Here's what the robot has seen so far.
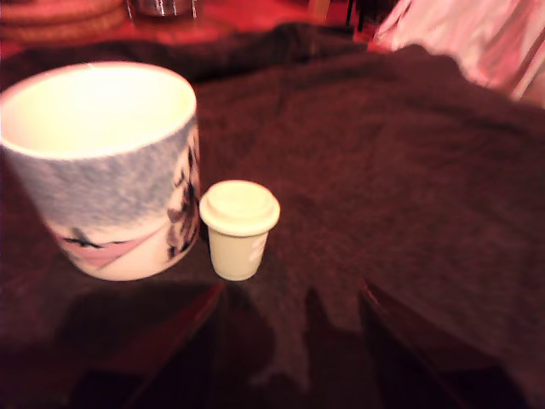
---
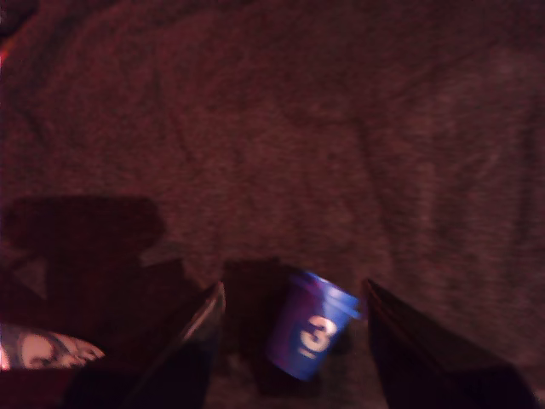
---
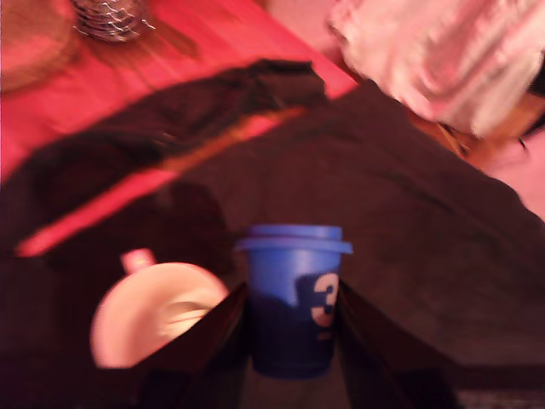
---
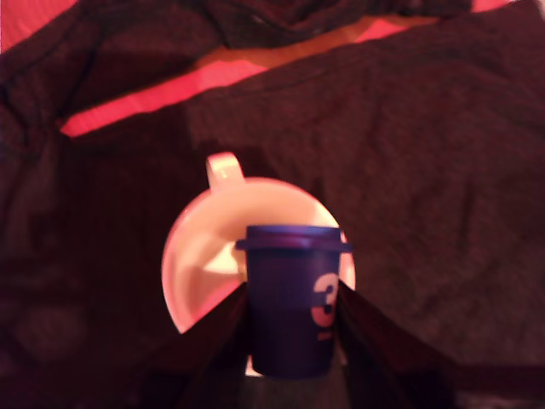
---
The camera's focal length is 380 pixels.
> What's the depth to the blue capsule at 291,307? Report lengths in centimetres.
10.3 cm.
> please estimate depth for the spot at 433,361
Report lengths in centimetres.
7.6 cm.
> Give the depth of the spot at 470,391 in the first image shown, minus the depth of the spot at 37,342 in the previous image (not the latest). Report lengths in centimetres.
-23.5 cm.
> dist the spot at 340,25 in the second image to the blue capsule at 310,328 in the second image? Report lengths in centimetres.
19.2 cm.
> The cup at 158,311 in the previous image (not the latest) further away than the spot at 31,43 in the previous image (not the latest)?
No.
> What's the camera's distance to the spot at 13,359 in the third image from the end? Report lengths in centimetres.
13.3 cm.
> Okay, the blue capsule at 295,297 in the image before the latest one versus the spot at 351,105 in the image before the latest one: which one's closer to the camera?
The blue capsule at 295,297 in the image before the latest one.
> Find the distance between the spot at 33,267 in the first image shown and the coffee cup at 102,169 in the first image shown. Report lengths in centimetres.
8.7 cm.
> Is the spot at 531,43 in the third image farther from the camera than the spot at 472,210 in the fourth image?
Yes.
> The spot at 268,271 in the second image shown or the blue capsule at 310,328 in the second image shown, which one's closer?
The blue capsule at 310,328 in the second image shown.
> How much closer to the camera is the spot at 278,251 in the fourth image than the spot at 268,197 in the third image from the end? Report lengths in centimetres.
11.5 cm.
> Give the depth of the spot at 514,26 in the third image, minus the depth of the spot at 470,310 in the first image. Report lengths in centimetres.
25.7 cm.
